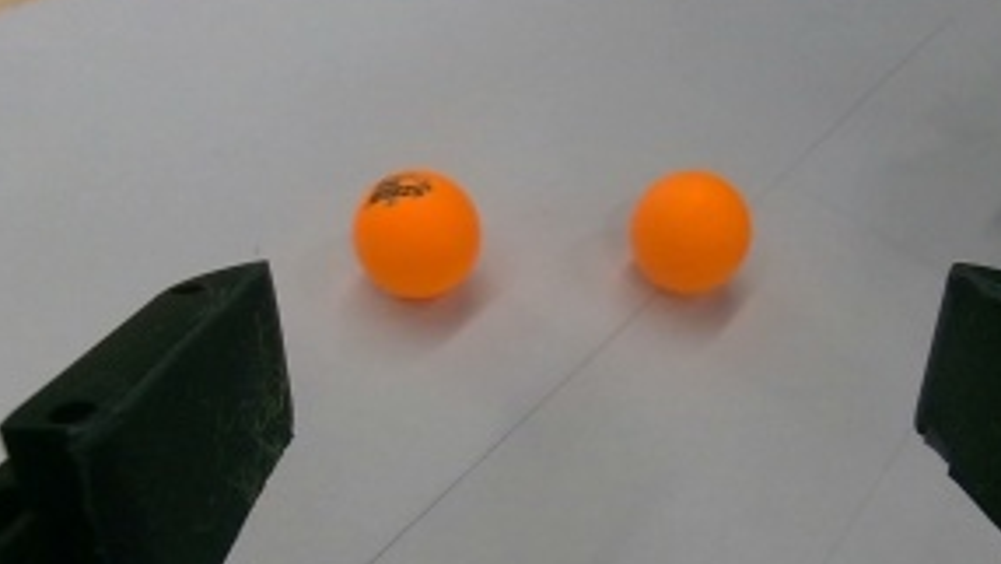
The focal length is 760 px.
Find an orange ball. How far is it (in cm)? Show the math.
Pixel: (414, 218)
Endpoints: (416, 169), (416, 296)
Size in pixels = 296 - 169 = 127 px
True size: about 3.7 cm
Distance from the camera = focal length * true size / size in pixels = 760 * 3.7 / 127 = 22.1 cm
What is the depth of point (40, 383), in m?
0.22
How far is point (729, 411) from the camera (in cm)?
23.7
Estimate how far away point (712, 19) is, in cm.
37.7
